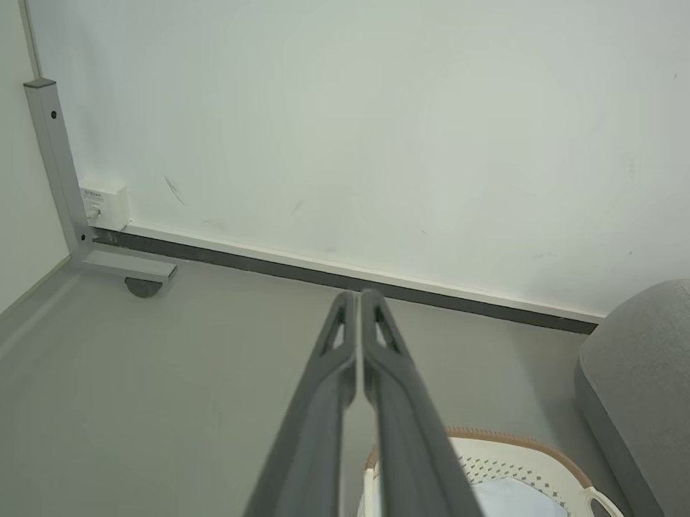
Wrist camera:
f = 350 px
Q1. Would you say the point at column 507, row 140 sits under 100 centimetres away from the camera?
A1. Yes

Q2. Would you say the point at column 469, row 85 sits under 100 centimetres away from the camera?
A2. Yes

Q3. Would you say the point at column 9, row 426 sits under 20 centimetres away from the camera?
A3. No

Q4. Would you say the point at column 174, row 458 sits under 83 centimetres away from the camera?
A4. Yes

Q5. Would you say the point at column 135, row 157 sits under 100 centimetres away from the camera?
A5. Yes

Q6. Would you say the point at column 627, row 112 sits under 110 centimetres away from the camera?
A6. Yes

